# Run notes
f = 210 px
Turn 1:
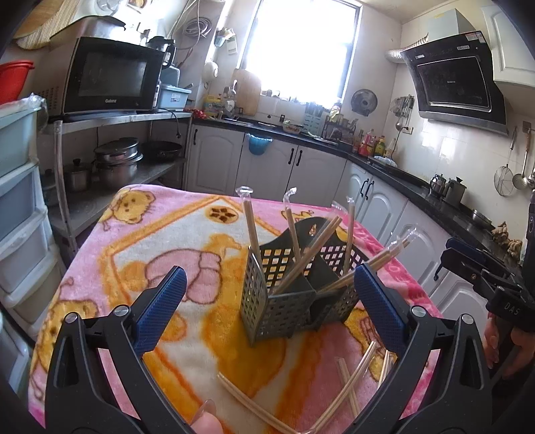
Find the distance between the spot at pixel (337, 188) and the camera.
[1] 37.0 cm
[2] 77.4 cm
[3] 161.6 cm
3
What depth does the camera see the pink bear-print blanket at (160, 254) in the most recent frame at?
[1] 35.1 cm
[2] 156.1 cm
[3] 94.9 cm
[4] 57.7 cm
1
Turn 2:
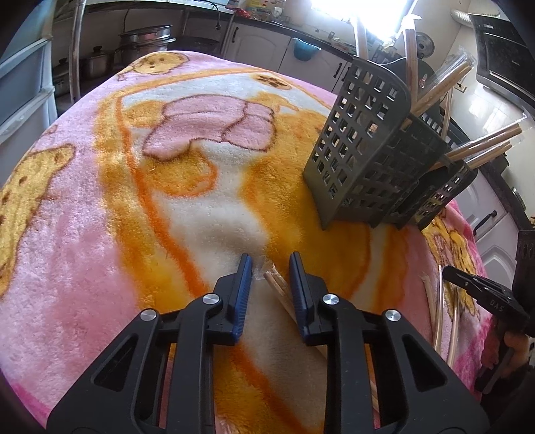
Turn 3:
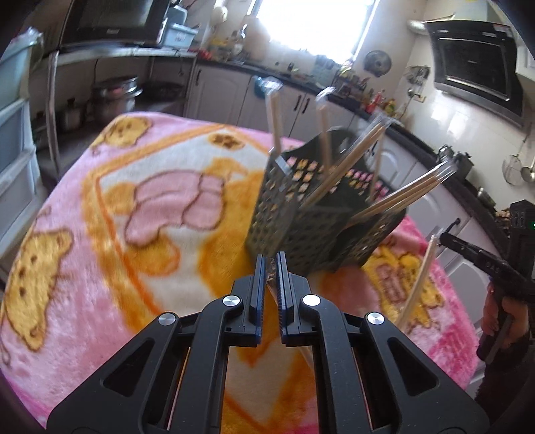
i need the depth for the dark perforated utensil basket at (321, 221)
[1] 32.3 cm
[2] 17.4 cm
2
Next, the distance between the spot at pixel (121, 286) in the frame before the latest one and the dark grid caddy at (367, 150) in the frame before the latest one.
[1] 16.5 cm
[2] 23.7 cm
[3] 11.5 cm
1
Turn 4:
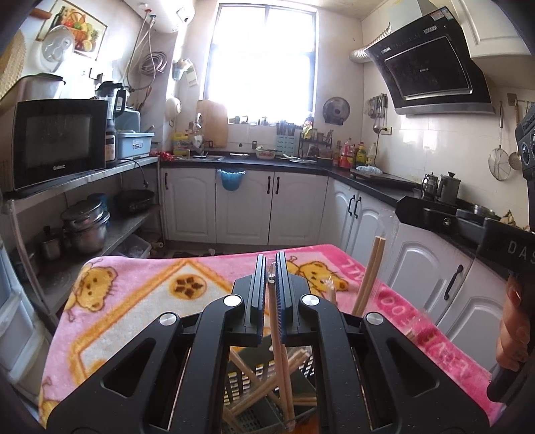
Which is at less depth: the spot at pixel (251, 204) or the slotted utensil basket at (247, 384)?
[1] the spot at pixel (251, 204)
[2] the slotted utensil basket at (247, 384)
2
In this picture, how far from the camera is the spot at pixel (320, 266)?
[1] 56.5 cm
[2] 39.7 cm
1
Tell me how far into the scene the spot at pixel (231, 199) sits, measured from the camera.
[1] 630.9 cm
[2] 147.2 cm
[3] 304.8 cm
2
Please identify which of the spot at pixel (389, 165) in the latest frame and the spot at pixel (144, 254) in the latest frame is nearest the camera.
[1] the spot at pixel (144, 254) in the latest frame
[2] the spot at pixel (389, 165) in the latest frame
1
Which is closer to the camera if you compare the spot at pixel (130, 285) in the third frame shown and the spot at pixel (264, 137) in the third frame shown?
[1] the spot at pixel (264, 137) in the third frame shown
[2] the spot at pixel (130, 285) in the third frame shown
2
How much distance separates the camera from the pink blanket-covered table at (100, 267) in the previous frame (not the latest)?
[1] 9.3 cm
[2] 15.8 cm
2
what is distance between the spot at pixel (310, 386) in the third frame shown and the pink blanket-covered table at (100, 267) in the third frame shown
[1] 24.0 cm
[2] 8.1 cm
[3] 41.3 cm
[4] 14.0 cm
1
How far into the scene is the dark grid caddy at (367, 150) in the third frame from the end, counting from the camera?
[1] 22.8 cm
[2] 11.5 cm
2
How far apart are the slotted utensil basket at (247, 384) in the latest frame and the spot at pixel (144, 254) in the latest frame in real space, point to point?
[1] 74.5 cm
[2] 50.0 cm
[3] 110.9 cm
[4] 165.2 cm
3
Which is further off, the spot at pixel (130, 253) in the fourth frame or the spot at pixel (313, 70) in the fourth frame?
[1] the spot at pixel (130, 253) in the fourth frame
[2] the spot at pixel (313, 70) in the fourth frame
2
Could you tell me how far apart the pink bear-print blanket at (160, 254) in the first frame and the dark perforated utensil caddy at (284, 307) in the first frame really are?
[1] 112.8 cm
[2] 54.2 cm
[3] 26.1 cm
3
